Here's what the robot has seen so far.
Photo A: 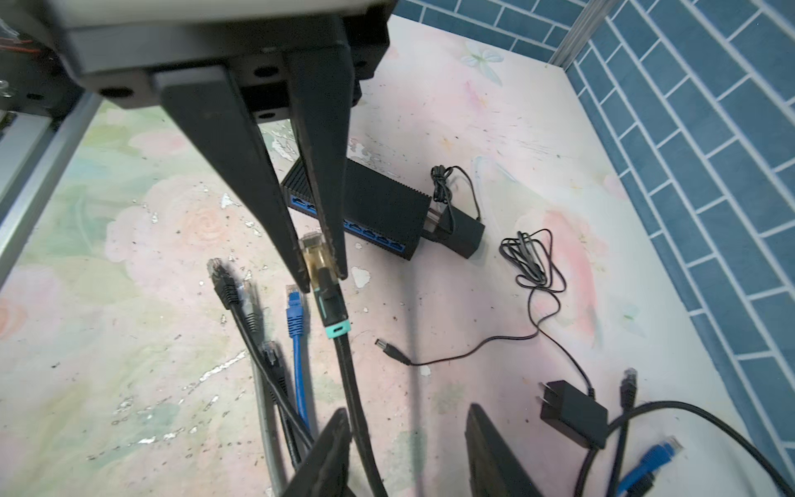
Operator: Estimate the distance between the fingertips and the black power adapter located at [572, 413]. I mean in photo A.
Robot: about 9.0in
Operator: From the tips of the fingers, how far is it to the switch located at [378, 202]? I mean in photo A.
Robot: about 8.7in
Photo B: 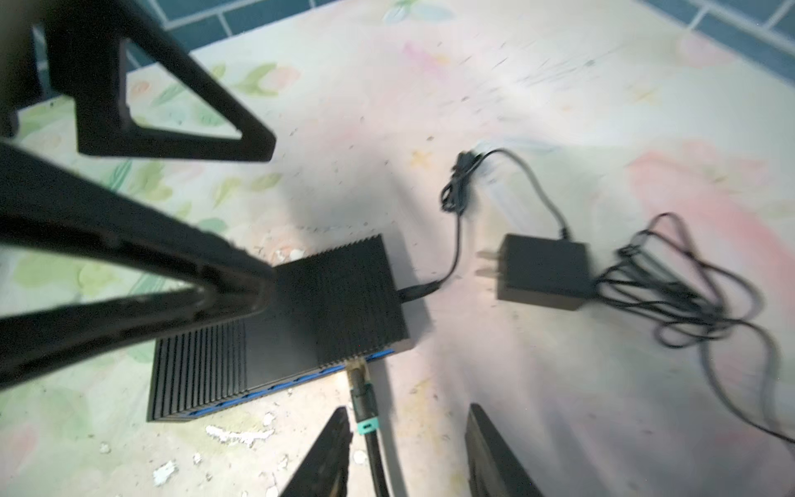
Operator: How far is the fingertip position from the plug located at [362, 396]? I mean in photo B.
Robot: about 2.4in
